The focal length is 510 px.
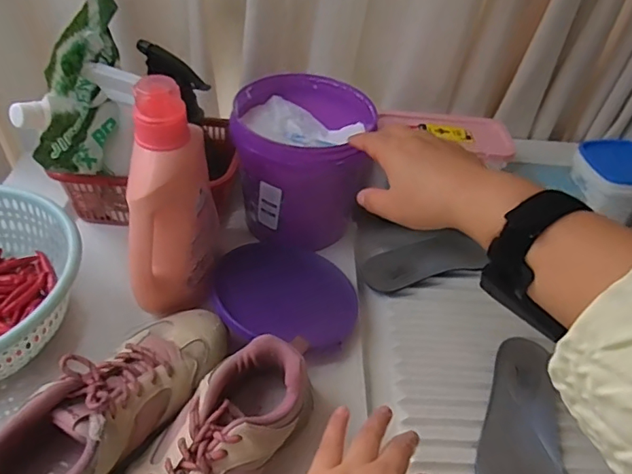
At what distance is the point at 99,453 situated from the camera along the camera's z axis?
1.197 ft

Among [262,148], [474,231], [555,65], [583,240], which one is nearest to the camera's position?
[583,240]

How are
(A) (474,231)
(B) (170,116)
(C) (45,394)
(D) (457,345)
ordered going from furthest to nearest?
(D) (457,345) → (B) (170,116) → (C) (45,394) → (A) (474,231)

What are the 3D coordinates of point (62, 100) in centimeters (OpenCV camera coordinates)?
(-24.4, -13.2, 48.7)

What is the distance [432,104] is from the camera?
72.2cm

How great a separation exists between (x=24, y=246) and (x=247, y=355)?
30.5cm

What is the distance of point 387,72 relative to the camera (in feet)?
2.350

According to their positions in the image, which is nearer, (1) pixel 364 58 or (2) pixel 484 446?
(2) pixel 484 446

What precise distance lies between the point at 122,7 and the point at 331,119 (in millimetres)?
301

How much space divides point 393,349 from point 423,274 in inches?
5.13

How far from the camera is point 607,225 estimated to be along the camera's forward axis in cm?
29.1

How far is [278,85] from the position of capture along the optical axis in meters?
0.644

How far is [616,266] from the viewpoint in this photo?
28.1 centimetres

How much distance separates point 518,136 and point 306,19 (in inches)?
14.53

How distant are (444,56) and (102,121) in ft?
1.476

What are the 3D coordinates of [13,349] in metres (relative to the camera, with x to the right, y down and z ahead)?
(-0.255, 0.095, 0.428)

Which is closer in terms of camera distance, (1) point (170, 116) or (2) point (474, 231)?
(2) point (474, 231)

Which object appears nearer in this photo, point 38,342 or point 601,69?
point 38,342

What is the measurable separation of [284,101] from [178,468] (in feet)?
1.427

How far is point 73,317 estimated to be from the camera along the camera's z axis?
0.520 m

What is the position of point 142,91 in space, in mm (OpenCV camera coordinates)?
(-143, -120, 417)

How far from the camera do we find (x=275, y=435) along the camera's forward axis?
0.395m

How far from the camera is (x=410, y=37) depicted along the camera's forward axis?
689mm
